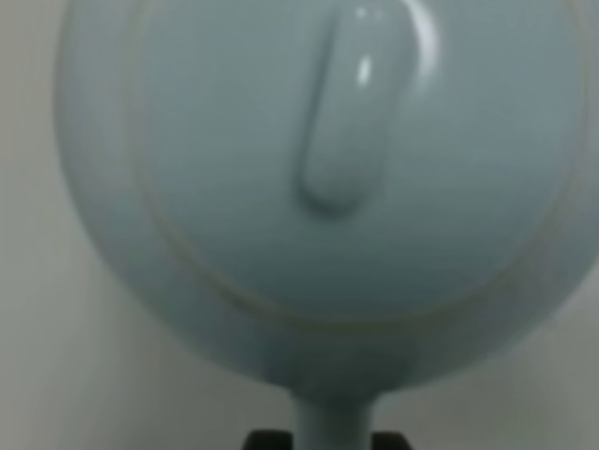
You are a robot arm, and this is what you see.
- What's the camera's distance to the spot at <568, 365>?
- Somewhere near 18.7 centimeters.
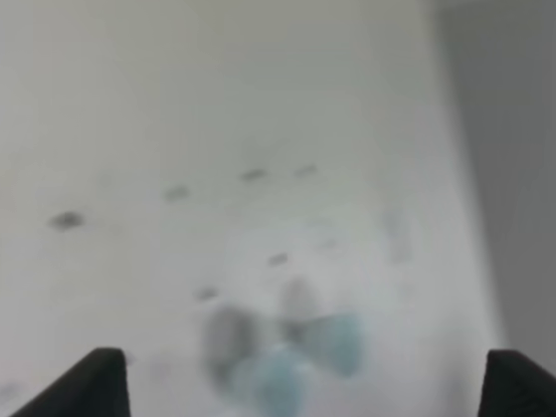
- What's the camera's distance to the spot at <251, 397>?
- Somewhere near 44.4 centimeters.
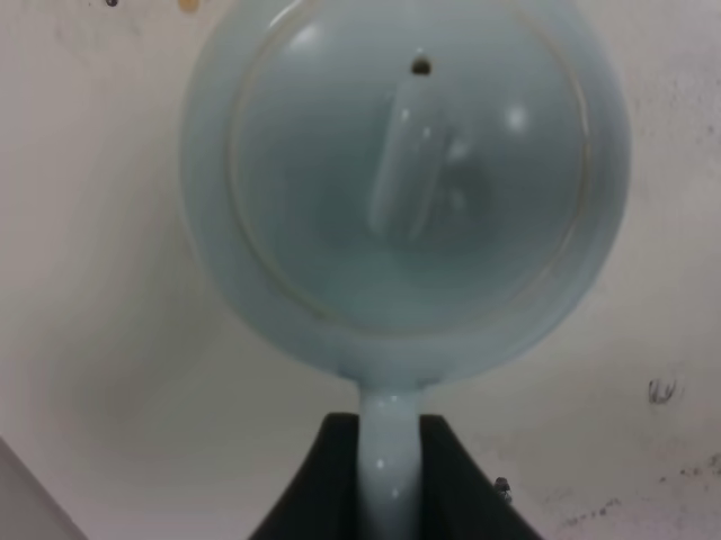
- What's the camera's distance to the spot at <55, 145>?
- Somewhere near 29.7 centimeters.
